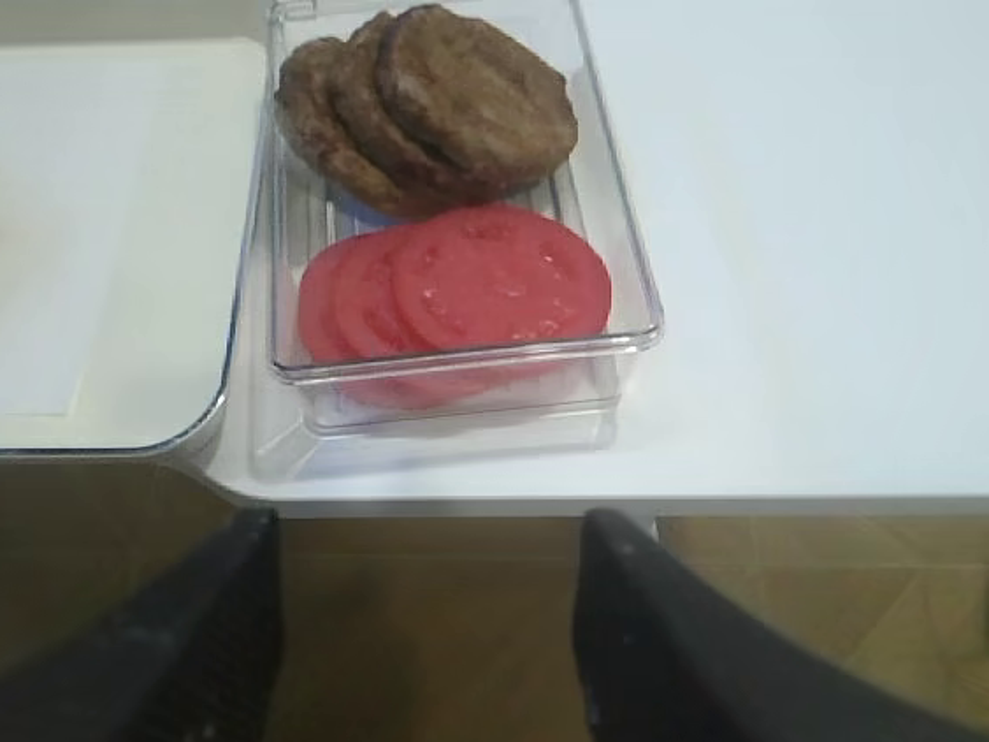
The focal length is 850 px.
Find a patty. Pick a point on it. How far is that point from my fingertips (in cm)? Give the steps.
Where the fingertips would meet: pixel (428, 571), depth ≈ 12.2 cm
Patty: pixel (459, 87), depth ≈ 34.5 cm
Ahead = object depth - fingertip depth = 34.5 - 12.2 = 22.3 cm
Right of the fingertips ≈ 1.2 cm
Down from the fingertips ≈ -14.9 cm
Total distance = sqrt(ahead^2 + right^2 + down^2) = sqrt(22.3^2 + 1.2^2 + (-14.9)^2) = 26.8 cm
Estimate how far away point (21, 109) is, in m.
0.416
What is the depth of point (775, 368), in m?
0.329
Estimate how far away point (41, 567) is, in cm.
116.3
